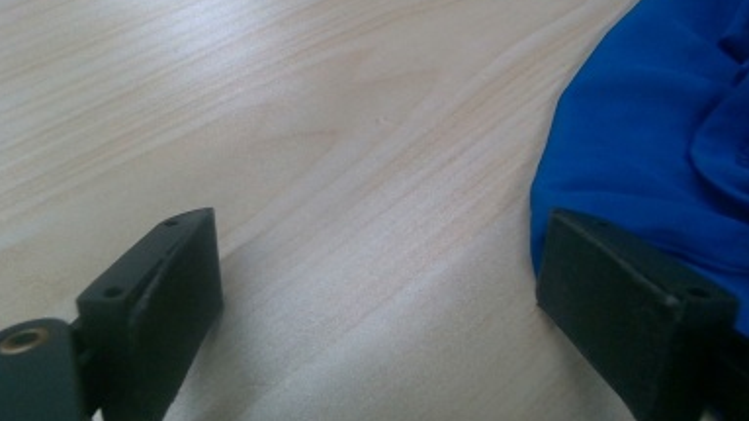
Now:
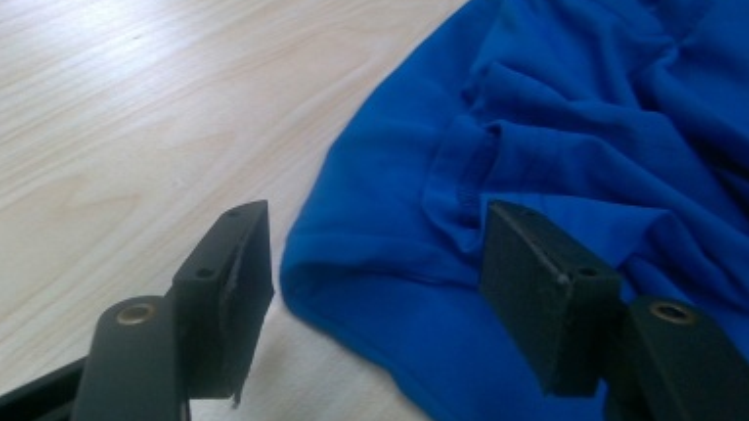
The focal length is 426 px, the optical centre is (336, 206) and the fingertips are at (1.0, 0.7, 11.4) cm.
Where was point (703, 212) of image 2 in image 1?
out of view
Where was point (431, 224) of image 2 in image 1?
[712, 188]
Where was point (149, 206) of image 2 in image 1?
[350, 145]
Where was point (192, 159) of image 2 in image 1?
[394, 97]
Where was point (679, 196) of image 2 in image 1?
out of view
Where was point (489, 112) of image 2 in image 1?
out of view
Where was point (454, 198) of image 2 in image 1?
[734, 162]
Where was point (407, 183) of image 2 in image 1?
[662, 140]
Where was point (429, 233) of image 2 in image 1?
[702, 200]
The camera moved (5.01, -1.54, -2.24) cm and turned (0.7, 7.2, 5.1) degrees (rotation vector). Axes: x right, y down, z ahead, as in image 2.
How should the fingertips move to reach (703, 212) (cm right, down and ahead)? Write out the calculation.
Same point in image 1: out of view, so can't triangulate
Depth by eye ≈ 11.7 cm
Right of the camera = (x − centre x) × depth / focal length = (703 − 336) × 11.7 / 426 = 10.1 cm
Down from the camera = (y − centre y) × depth / focal length = (212 − 206) × 11.7 / 426 = 0.2 cm
Offset = (right, down, depth) − fingertips = (10.1, 0.2, 11.7) − (1.0, 0.7, 11.4) = (9.1, -0.5, 0.3) cm
Between the fingers? no
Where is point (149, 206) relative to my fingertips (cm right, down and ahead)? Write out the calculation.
Same point in image 1: (350, 145)
Lens distortion: small
Without the rotation = (350, 145) rotated by (-0.7, -7.2, -5.1) degrees = (291, 151)
Disparity in x = 291 − 149 = 142 px
Pixels from centre = 291 − 336 = -45 px
Depth = (focal length × move right − pixels from centre × move ahead) / disparity = (426 × 5.01 − (-45) × (-2.24)) / 142 = (2134.26 − 100.8) / 142 = 2033.46 / 142 = 14.3 cm
Right of the camera = (x − centre x) × depth / focal length = (149 − 336) × 14.3 / 426 = -6.3 cm
Down from the camera = (y − centre y) × depth / focal length = (206 − 206) × 14.3 / 426 = 0.0 cm
Offset = (right, down, depth) − fingertips = (-6.3, 0.0, 14.3) − (1.0, 0.7, 11.4) = (-7.3, -0.7, 2.9) cm
Between the fingers? no
